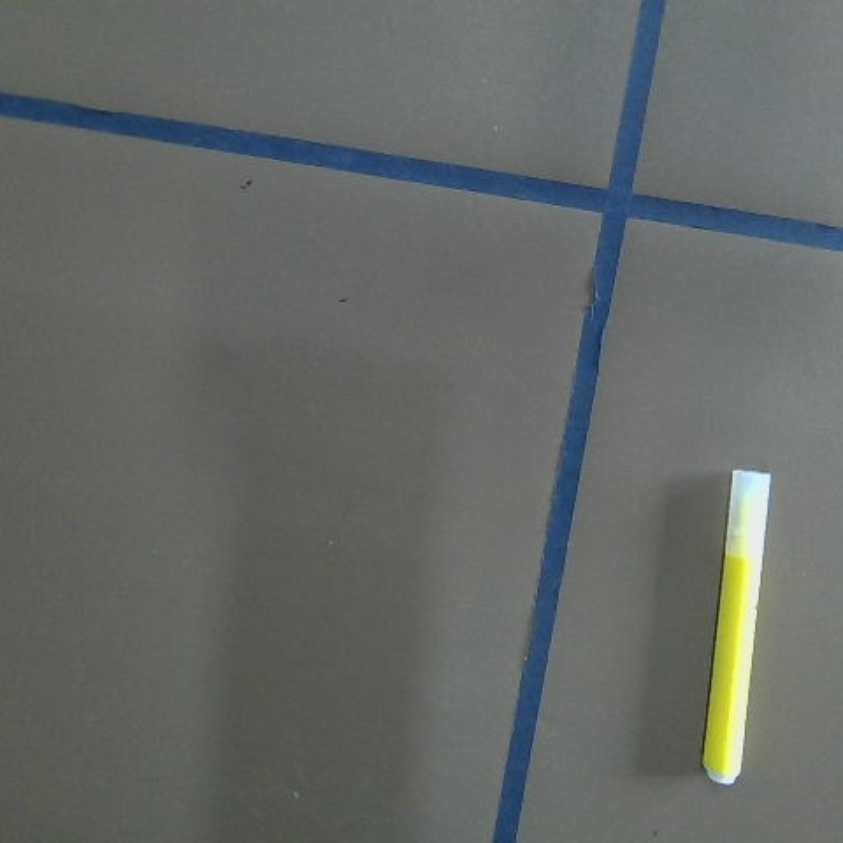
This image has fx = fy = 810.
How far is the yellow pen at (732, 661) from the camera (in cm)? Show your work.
True size ~ 13.4 cm
Opposite edges: (720, 782), (752, 471)
Apparent size = sqrt((752 - 720)**2 + (782 - 471)**2) = 313 px
Distance = focal length * true size / apparent size = 810 * 13.4 / 313 = 34.7 cm
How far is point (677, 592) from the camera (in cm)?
35.3
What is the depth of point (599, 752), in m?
0.36
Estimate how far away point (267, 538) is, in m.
0.36
